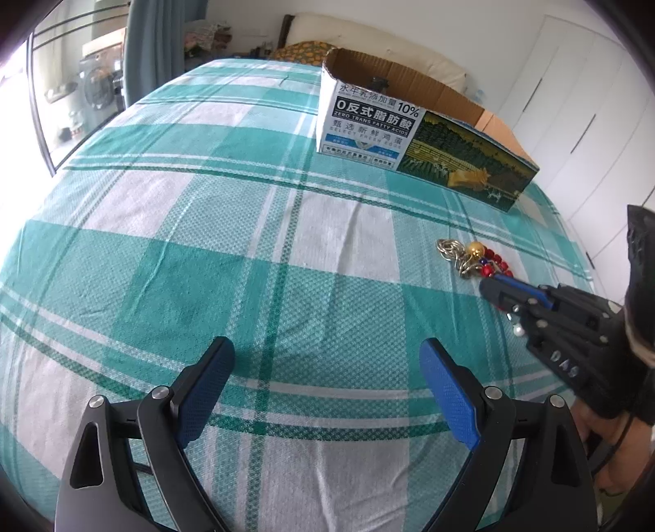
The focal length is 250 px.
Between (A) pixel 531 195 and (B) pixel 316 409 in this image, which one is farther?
(A) pixel 531 195

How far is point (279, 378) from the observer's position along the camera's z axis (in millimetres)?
115

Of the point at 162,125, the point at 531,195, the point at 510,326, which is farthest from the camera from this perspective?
the point at 531,195

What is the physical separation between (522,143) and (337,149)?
264.0cm

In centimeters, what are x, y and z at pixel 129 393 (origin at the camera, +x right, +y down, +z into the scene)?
(-9.8, 6.1, 8.7)

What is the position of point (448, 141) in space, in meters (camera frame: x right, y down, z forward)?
(0.125, -0.131, 0.209)

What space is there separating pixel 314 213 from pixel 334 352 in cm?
10.3

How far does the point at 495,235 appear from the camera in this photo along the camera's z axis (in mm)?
238

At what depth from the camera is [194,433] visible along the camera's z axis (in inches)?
2.49

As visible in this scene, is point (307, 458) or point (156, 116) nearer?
point (307, 458)

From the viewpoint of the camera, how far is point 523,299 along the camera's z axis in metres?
0.13

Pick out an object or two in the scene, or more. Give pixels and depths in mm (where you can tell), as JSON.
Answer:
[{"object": "open box", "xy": [414, 131], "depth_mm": 206}, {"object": "white pearl", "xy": [518, 331]}, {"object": "bracelet", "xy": [497, 262]}]

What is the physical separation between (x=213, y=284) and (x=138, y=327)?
0.170ft

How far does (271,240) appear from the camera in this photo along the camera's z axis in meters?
0.16

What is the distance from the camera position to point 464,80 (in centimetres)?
161.6

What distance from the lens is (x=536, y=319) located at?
4.27 inches

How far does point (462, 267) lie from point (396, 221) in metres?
0.07

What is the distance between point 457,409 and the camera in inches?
2.77
